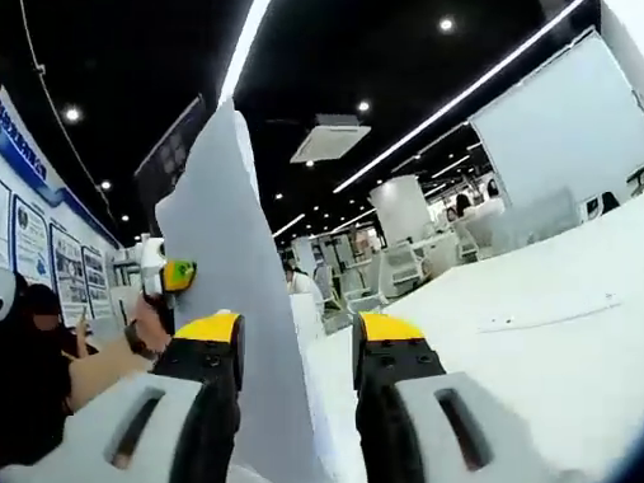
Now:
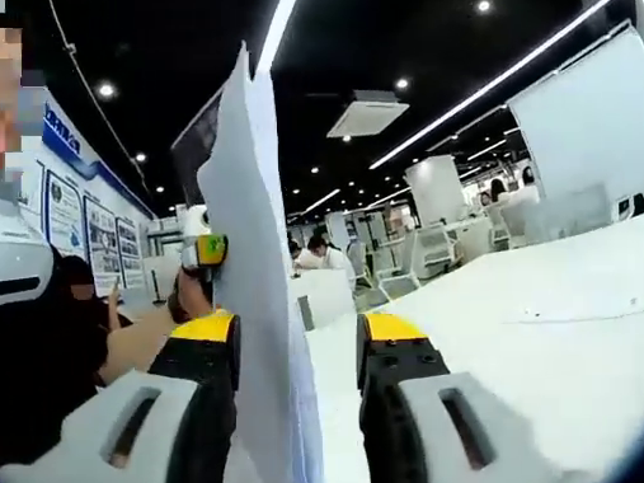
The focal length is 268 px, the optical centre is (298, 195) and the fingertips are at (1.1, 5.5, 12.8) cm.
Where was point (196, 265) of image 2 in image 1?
[160, 292]
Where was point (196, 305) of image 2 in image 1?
[155, 331]
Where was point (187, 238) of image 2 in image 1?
[145, 269]
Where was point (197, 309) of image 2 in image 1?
[156, 335]
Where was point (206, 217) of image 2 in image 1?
[163, 250]
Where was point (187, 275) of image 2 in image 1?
[148, 304]
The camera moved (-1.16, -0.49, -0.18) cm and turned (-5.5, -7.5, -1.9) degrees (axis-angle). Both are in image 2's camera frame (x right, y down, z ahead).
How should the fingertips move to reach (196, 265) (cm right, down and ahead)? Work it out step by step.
Match in image 1: (160, 292)
Lens distortion: too large to triangulate
Estimated depth ≈ 25.9 cm
Right of the camera ≈ -10.6 cm
Down from the camera ≈ 7.3 cm
From the fingertips = (right, down, depth) - fingertips = (-10.6, 7.3, 25.9) - (1.1, 5.5, 12.8) = (-11.7, 1.8, 13.1) cm
Would the fingertips close on that exact spot? no
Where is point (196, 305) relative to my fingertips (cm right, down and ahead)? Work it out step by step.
Match in image 1: (155, 331)
Lens distortion: too large to triangulate
Estimated depth ≈ 32.7 cm
Right of the camera ≈ -14.0 cm
Down from the camera ≈ 15.1 cm
From the fingertips = (right, down, depth) - fingertips = (-14.0, 15.1, 32.7) - (1.1, 5.5, 12.8) = (-15.1, 9.6, 19.9) cm
Would the fingertips close on that exact spot? no
